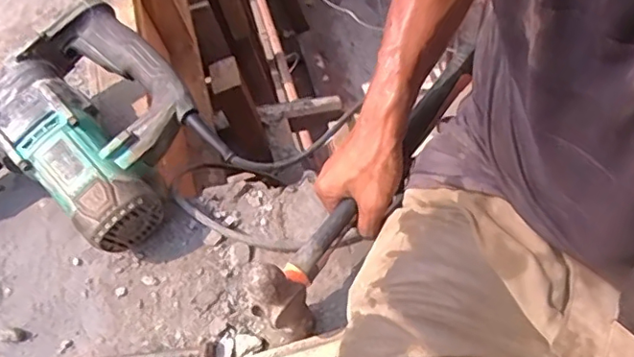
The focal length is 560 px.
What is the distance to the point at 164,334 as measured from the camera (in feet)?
1.889

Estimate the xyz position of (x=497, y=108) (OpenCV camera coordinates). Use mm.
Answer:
(131, -49, 406)

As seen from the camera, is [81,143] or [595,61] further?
[81,143]

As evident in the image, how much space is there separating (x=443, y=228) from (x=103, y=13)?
1.443 ft

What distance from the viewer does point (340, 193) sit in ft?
1.741

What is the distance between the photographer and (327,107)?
117.2cm

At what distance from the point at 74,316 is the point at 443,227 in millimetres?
403

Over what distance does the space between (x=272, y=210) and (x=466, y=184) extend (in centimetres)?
25.2

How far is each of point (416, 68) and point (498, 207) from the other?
0.471 ft

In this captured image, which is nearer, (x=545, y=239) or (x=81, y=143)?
(x=545, y=239)

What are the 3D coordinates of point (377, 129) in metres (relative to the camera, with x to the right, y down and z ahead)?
(0.055, -0.042, 0.500)

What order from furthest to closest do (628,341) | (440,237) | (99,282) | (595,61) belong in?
(99,282), (440,237), (628,341), (595,61)

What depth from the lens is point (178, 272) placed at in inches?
24.06

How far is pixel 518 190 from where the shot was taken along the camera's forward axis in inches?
16.06

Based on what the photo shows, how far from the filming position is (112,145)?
590 millimetres

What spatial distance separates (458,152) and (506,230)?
7.8cm

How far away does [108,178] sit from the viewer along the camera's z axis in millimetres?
575

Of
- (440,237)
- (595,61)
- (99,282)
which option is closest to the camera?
(595,61)

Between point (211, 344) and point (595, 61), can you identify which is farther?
point (211, 344)

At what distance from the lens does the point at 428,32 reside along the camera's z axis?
1.587 ft

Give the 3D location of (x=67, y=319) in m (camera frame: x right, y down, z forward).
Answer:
(-0.261, 0.150, 0.601)

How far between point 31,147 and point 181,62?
65.8 cm

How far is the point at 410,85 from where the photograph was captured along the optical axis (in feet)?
1.617
